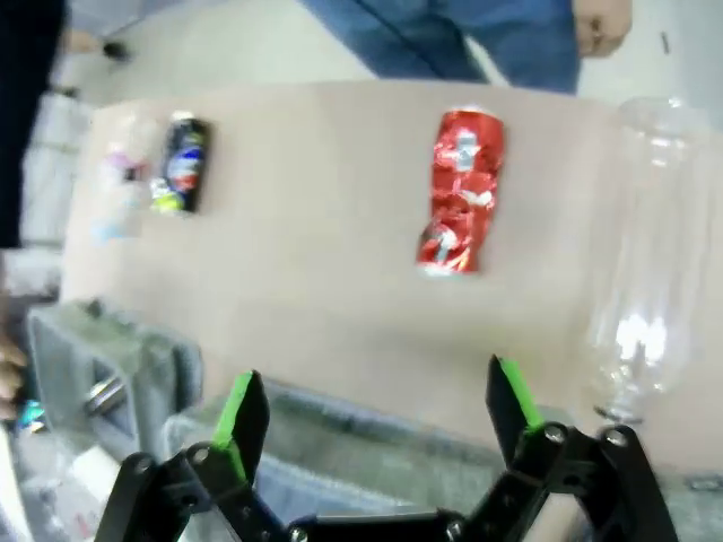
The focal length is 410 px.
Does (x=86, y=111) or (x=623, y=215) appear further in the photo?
(x=86, y=111)

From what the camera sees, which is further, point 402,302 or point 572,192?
point 402,302

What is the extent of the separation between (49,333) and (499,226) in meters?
0.61

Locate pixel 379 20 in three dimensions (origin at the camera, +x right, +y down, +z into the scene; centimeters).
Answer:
(2.2, -31.6, 43.7)

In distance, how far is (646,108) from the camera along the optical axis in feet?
0.86

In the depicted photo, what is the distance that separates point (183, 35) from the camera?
1.74m

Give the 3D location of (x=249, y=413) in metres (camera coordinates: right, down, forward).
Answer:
(-0.036, 0.043, 0.124)

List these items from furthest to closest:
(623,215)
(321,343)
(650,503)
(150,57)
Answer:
(150,57)
(321,343)
(623,215)
(650,503)

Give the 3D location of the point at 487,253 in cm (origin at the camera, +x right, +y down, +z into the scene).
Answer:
(10.3, -2.1, 32.4)

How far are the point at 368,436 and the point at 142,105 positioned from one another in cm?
56.0

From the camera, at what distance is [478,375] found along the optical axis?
0.33 m

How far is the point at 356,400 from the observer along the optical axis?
37.3 cm

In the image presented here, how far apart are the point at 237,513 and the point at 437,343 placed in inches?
11.00

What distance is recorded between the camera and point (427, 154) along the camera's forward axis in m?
0.35

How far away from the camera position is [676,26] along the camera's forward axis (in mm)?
776

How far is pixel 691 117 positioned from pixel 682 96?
2.918 feet

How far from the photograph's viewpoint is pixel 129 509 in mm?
76

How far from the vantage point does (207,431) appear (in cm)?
30.2

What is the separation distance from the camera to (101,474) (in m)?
0.46

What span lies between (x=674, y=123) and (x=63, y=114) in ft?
6.59

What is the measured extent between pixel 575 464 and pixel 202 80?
77.82 inches

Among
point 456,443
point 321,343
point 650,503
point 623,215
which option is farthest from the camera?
point 321,343

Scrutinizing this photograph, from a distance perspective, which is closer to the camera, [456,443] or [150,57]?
[456,443]
